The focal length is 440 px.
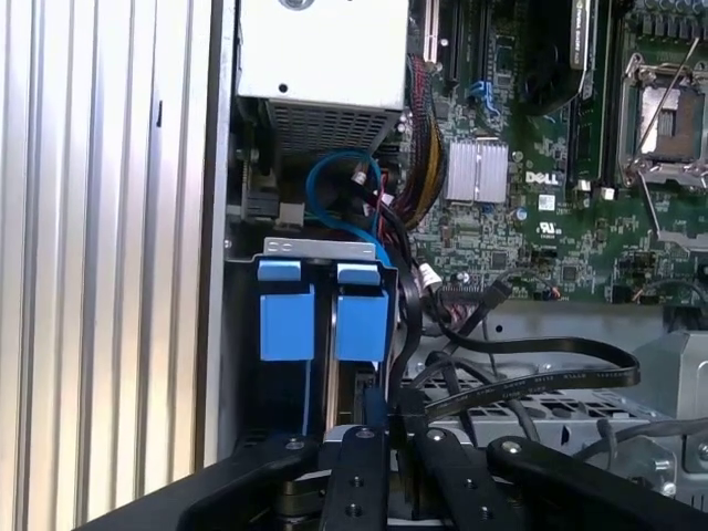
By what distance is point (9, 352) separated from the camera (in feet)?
0.98

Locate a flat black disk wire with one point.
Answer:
[533,345]

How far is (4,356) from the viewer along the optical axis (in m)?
0.30

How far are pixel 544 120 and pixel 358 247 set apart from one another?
0.748 feet

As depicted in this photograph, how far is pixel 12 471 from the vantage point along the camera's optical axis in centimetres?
30.2

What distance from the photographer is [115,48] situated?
0.30m

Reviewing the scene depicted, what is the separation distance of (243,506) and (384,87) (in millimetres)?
142

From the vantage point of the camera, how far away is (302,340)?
0.563 feet

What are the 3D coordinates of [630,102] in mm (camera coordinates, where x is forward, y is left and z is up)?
(330, -210, 128)

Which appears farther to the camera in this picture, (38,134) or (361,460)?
(38,134)

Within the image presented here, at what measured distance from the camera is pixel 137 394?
1.028ft

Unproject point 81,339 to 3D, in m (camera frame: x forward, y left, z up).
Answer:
(0.306, 0.193, -0.049)

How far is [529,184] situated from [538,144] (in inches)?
1.19

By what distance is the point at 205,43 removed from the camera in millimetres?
312

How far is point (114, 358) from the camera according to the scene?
1.018 feet

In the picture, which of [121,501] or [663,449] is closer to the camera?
[663,449]

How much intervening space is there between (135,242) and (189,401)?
12.1 cm
